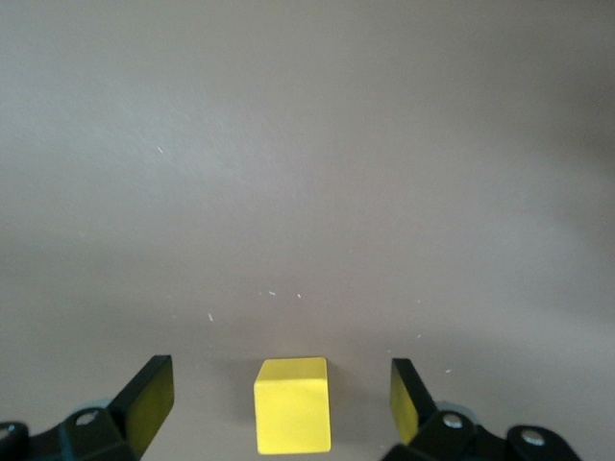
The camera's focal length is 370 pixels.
How far forward until the jaws are level with the yellow block at (291, 386), in millimeters?
78 millimetres along the approach axis.

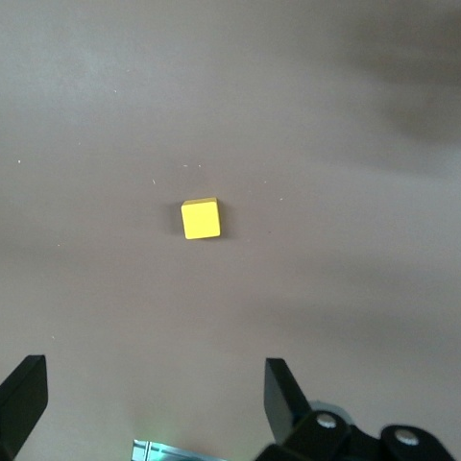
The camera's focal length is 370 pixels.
How far forward until the jaws are level with the yellow block, in millimeters?
366 millimetres along the approach axis.

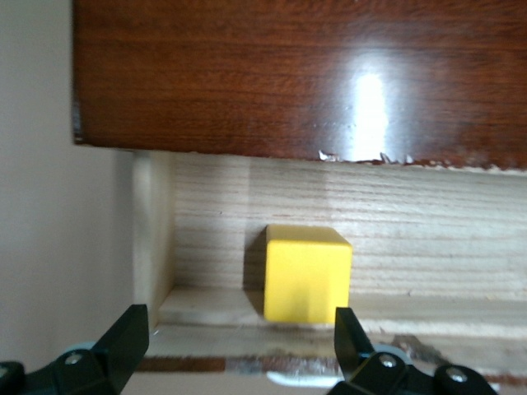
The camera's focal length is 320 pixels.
How far forward until the jaws are level with the yellow block, in millimeters?
21 millimetres along the approach axis.

